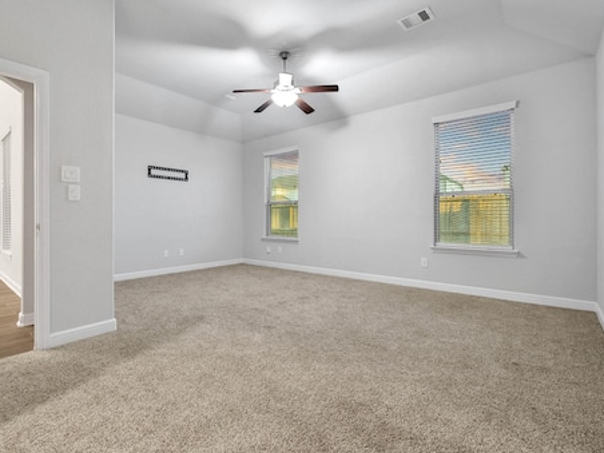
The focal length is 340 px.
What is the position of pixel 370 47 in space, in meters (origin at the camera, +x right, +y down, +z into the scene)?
(0.74, -2.01, 3.97)

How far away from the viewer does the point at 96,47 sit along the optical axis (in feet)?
8.29

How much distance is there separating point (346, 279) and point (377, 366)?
122 inches

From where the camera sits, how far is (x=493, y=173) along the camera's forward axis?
4475mm

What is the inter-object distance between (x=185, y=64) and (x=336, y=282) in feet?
11.9

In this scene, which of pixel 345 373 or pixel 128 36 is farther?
pixel 128 36

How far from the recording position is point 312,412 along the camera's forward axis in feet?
5.63

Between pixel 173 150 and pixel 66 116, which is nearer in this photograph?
pixel 66 116

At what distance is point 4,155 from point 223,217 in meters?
3.66

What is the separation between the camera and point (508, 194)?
438 cm

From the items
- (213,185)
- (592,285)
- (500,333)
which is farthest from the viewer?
(213,185)

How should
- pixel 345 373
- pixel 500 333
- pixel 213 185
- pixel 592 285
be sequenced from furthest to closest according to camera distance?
pixel 213 185
pixel 592 285
pixel 500 333
pixel 345 373

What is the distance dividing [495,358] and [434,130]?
3192 mm

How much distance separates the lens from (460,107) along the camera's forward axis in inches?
182

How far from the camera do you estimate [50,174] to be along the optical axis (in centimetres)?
226

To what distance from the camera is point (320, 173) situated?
5898 mm

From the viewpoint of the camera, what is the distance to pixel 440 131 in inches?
189

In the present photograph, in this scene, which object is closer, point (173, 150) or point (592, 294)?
point (592, 294)

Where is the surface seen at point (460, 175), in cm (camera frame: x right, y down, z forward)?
(199, -65, 468)

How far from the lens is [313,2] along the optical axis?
3021mm

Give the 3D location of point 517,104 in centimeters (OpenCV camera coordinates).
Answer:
(243, -140, 426)

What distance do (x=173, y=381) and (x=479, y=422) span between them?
160 cm

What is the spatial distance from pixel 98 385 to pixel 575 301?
14.8ft
